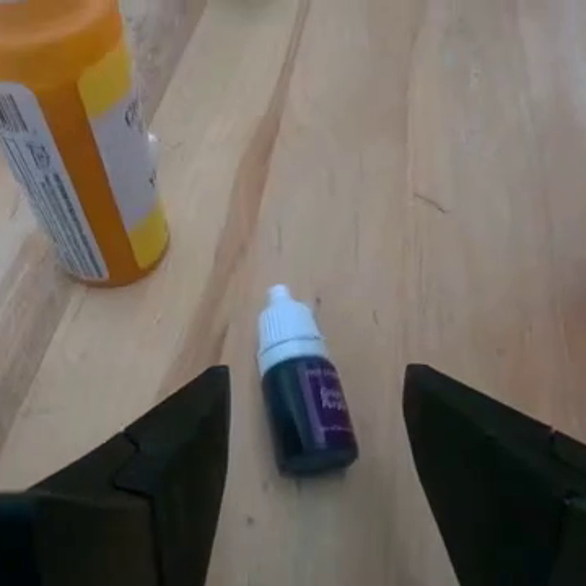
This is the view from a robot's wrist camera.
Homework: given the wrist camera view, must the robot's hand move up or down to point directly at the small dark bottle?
Down.

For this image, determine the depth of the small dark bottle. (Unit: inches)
5 inches.

